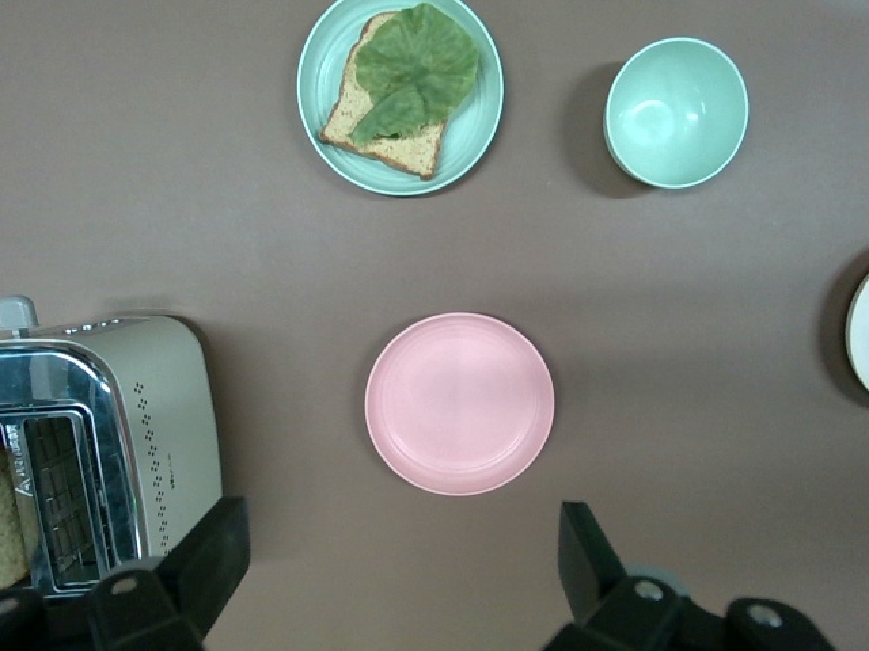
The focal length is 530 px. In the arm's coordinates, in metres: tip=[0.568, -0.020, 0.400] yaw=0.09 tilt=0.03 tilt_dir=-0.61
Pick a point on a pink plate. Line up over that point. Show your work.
Pink plate: at (459, 396)
Where the gripper would land: (419, 348)
Error right in the image: about 0.042 m
Error up in the image: about -0.054 m
Image right, in the arm's axes = (cos(yaw), sin(yaw)) = (cos(0.09), sin(0.09)) = (0.996, 0.090)
Image up, in the arm's axes = (-sin(yaw), cos(yaw)) = (-0.090, 0.996)
Move = error right * image right + error up * image up = 0.042 * (0.996, 0.090) + (-0.054) * (-0.090, 0.996) = (0.047, -0.050) m
Target = tip + move = (0.568, -0.020) + (0.047, -0.050) = (0.615, -0.070) m
Distance to move = sqrt(0.047^2 + (-0.050)^2) = 0.069 m
Lined up before moving (within 0.02 m)? 0.069 >= 0.02, so no
